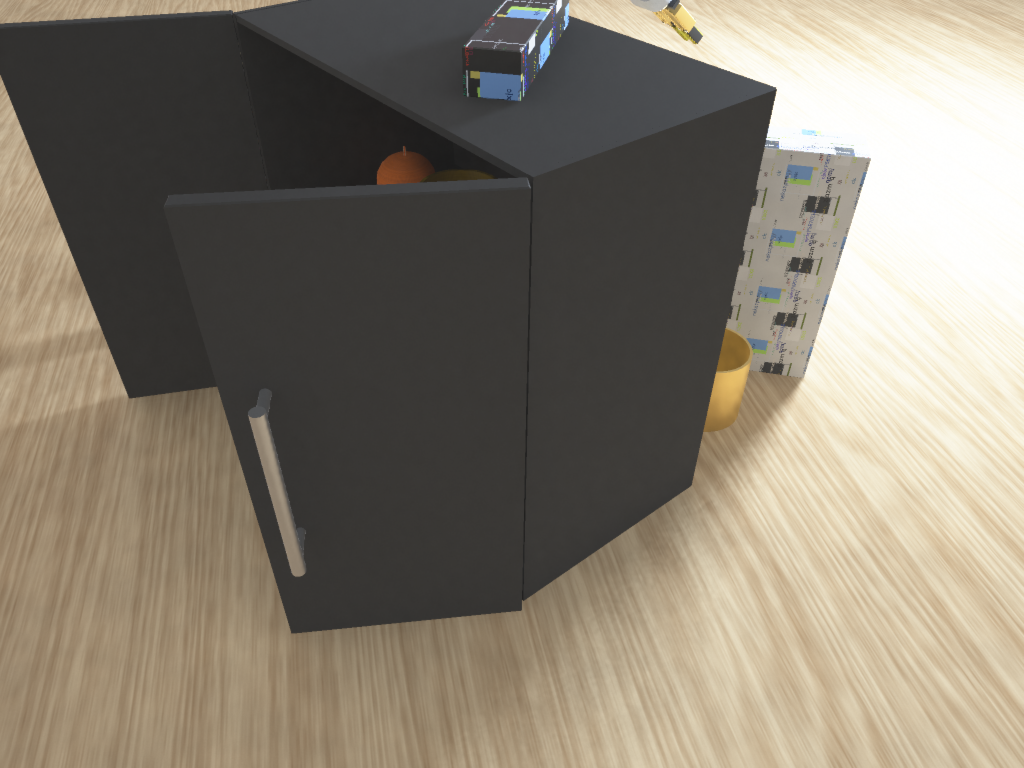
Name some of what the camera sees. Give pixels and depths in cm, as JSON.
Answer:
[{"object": "box", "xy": [512, 48], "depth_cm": 54.1}]

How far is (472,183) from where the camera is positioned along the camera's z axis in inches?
18.22

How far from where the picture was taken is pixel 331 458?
576 millimetres

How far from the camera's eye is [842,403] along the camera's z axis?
946mm

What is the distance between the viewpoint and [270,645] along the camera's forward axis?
69.9 cm

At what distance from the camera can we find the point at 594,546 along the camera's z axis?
0.771 metres

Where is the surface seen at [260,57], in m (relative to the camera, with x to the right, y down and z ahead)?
(-0.232, -0.301, 0.745)

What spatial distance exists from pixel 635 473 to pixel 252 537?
1.235ft

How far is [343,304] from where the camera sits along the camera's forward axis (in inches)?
19.47

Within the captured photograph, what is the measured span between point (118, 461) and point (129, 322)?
5.94 inches

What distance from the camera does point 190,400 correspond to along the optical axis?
3.098ft

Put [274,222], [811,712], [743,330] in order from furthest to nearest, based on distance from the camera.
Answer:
[743,330]
[811,712]
[274,222]

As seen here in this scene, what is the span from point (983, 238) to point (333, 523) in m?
1.114

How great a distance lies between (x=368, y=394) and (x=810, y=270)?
22.21 inches

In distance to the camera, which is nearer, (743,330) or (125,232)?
(125,232)

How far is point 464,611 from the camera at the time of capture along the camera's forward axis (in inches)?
28.11

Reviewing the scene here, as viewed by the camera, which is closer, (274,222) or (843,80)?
(274,222)

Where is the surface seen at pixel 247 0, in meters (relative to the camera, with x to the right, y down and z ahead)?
(-0.727, -1.054, 2.221)
